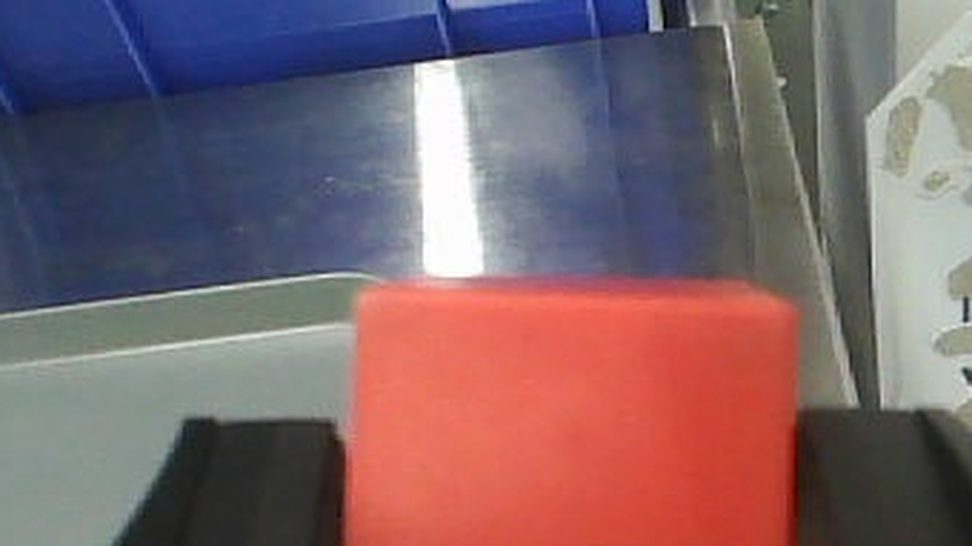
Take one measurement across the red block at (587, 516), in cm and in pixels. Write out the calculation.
Actual size: about 3.3 cm
Opposite edges: (348, 509), (790, 523)
Apparent size = sqrt((790 - 348)^2 + (523 - 509)^2) = 442 px
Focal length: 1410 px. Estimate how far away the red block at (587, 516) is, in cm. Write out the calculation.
Distance = focal length * actual size / apparent size = 1410 * 3.3 / 442 = 10.5 cm
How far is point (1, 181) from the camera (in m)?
0.58
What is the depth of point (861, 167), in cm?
92.8
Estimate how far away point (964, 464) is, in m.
0.10
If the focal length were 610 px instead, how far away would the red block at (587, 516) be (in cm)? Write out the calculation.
Distance = focal length * actual size / apparent size = 610 * 3.3 / 442 = 4.6 cm
